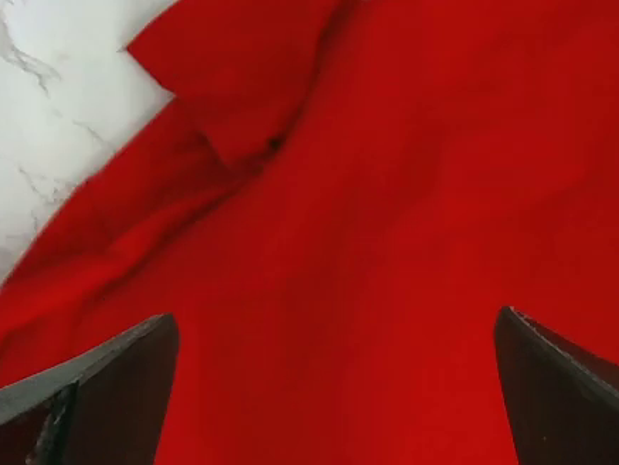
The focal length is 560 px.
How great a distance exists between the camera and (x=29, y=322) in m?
0.268

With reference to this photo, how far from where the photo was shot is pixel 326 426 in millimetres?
300

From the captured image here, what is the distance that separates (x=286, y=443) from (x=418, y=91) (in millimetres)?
207

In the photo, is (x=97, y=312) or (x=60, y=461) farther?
(x=97, y=312)

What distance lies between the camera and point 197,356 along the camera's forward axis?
11.42 inches

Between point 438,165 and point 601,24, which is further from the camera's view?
point 601,24

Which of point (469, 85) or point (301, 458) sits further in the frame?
point (469, 85)

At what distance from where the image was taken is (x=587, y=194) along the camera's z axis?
0.345m

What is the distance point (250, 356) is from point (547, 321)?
186 mm

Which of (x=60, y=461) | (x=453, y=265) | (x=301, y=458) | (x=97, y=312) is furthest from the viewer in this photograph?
(x=453, y=265)

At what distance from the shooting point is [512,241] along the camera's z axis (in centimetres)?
33.3

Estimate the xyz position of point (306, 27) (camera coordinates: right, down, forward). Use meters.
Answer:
(-0.001, -0.106, 0.292)

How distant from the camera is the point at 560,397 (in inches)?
3.98

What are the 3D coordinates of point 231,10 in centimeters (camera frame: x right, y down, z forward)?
(-3.9, -11.3, 28.9)

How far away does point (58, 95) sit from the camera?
0.279 metres

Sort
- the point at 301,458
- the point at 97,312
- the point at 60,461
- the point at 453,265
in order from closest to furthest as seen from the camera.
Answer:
the point at 60,461
the point at 97,312
the point at 301,458
the point at 453,265

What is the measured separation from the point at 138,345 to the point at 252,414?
0.188 meters

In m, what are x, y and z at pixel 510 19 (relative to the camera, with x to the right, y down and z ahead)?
(0.119, -0.126, 0.327)

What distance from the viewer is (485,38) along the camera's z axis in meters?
0.325

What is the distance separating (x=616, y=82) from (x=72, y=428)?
14.46 inches

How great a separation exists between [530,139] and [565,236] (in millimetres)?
66

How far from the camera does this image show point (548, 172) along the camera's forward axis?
33.8cm

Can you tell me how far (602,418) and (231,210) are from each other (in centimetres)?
22.2
